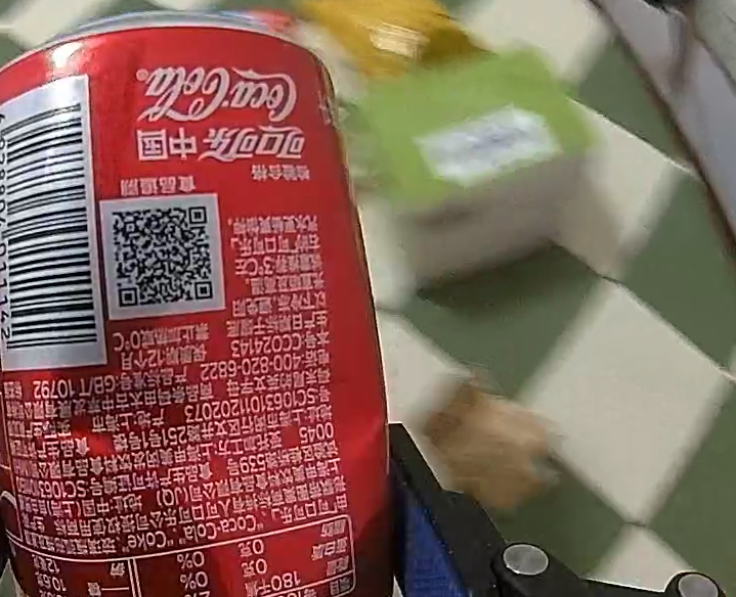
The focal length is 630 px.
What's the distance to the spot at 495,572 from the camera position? Roughly 3.2 inches
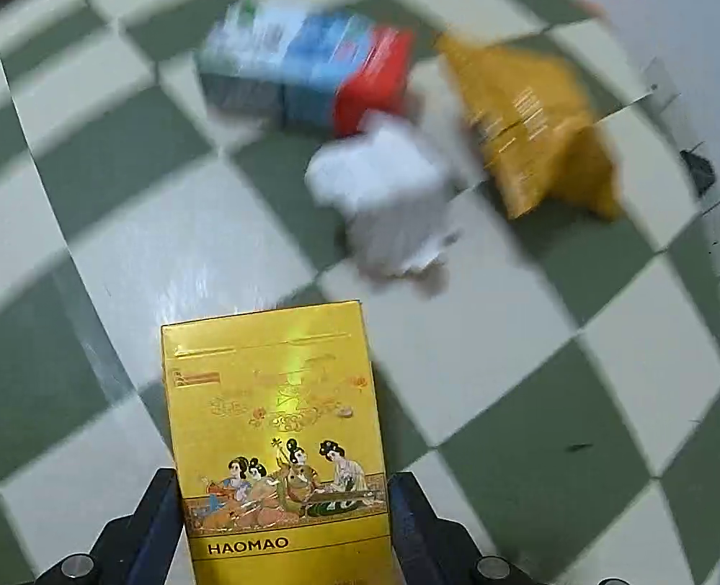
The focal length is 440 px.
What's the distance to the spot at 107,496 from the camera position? Roughly 5.1 inches
